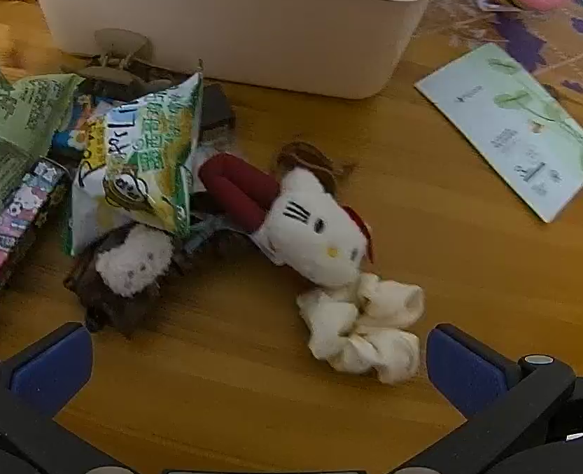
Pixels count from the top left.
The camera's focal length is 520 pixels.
Between the white-green chip bag at pixel (145, 157) and the card at pixel (516, 129), the one more in the foreground is the white-green chip bag.
Between pixel (523, 136) and the empty beige bin at pixel (229, 17), the one more in the foreground is the empty beige bin at pixel (229, 17).
Between the cream scrunchie at pixel (362, 325) and pixel (64, 384), the one more in the foreground is pixel (64, 384).
Between pixel (117, 472) and the white cat plush at pixel (313, 234), the one more in the foreground is pixel (117, 472).
The range from the camera to pixel (165, 299) is 317 millimeters.
